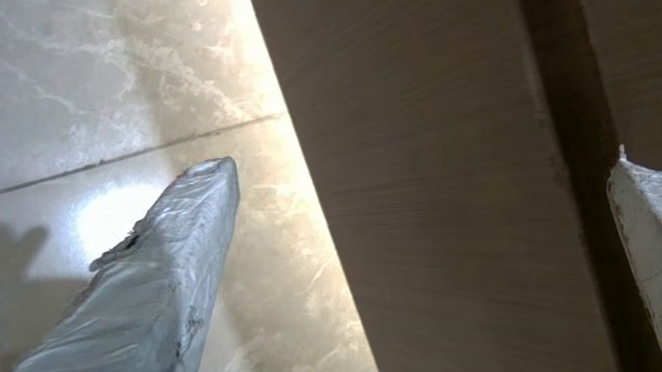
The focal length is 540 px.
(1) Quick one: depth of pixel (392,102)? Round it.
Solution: Pixel (392,102) has a depth from the camera of 32 centimeters.
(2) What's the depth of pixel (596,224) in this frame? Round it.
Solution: Pixel (596,224) lies at roughly 22 centimeters from the camera.
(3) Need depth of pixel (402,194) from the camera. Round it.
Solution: Pixel (402,194) lies at roughly 35 centimeters from the camera.
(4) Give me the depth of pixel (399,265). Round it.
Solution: Pixel (399,265) appears at a camera distance of 38 centimeters.
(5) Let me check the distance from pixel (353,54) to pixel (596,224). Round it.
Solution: The distance of pixel (353,54) from pixel (596,224) is about 19 centimeters.
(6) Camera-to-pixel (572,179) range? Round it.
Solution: Pixel (572,179) lies at roughly 23 centimeters from the camera.
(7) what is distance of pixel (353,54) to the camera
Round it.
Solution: Seen from the camera, pixel (353,54) lies at a depth of 34 centimeters.
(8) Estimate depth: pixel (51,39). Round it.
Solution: The range from the camera to pixel (51,39) is 57 centimeters.
